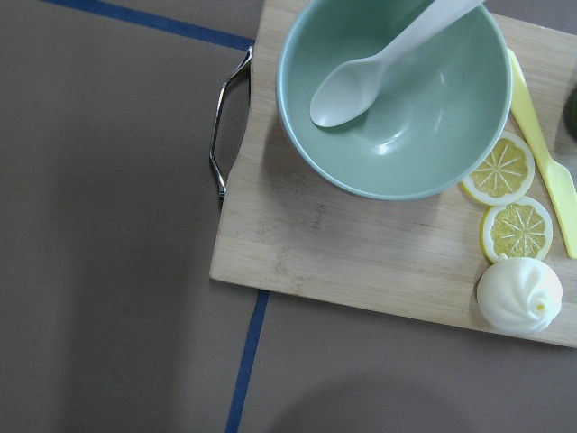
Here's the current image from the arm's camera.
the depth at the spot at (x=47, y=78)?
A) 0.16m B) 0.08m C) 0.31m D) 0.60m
C) 0.31m
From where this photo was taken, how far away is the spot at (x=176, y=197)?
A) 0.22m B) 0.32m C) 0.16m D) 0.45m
B) 0.32m
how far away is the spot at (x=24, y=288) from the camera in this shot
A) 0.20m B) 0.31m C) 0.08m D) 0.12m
B) 0.31m
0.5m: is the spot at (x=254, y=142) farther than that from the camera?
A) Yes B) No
B) No
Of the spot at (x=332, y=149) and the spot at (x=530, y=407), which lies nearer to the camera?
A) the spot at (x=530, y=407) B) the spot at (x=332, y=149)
B) the spot at (x=332, y=149)
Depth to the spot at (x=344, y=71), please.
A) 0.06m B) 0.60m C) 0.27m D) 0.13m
C) 0.27m
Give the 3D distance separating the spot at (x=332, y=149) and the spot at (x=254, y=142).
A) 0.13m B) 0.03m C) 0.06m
C) 0.06m
